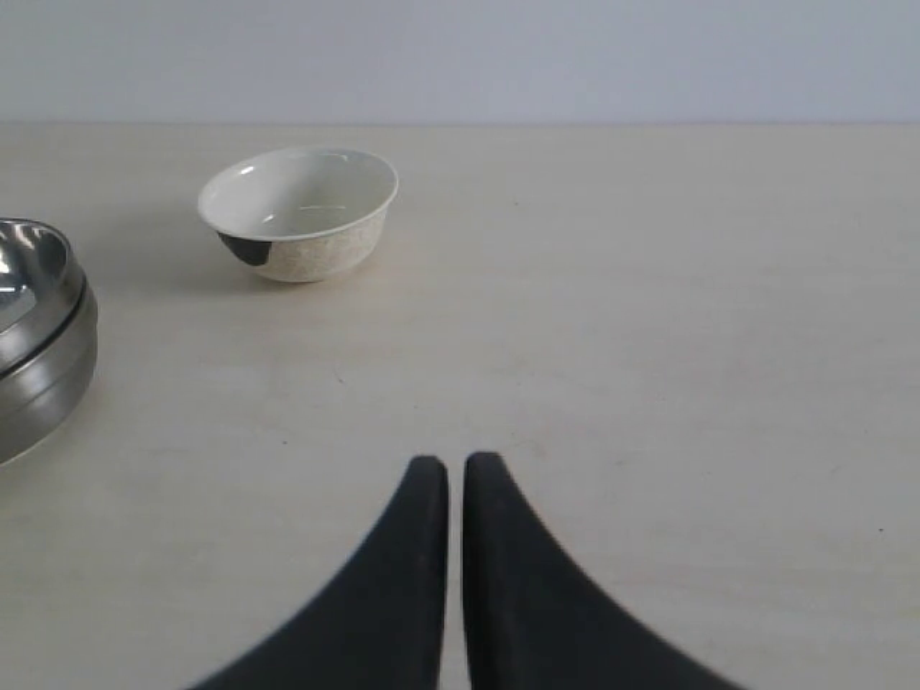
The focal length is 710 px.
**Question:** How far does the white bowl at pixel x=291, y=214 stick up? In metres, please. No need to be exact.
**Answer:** 0.05 m.

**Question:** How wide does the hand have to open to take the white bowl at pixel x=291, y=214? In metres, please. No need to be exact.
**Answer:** 0.11 m.

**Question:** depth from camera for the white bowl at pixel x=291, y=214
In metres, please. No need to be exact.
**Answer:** 0.50 m.

